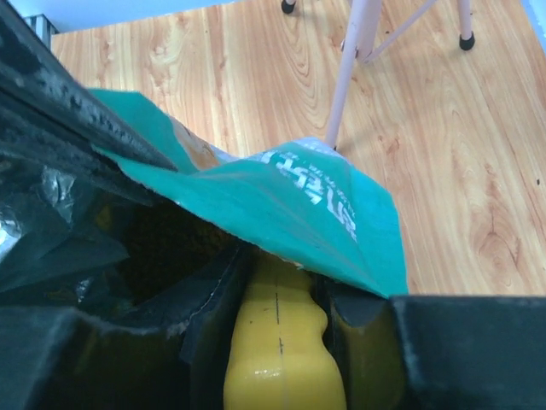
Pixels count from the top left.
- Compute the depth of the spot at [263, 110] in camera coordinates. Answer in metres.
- Somewhere near 0.503 metres.
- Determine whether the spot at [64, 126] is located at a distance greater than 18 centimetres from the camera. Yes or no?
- no
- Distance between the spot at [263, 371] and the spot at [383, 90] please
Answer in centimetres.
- That's roughly 48.8 centimetres.
